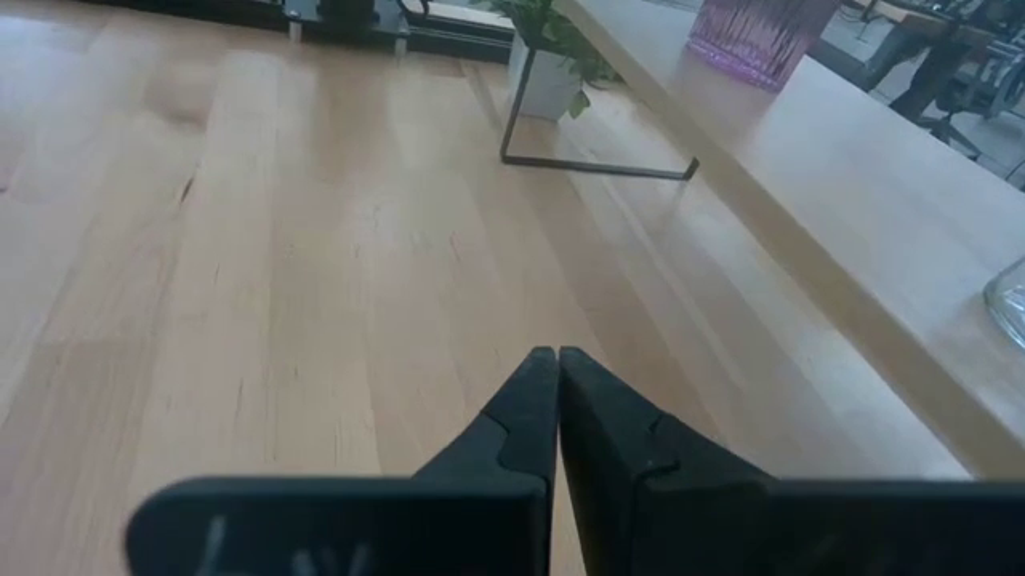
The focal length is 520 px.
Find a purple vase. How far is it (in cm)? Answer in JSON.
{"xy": [753, 34], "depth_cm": 28.8}
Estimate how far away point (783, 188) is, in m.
0.20
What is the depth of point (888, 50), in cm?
280.1
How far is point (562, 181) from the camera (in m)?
0.45
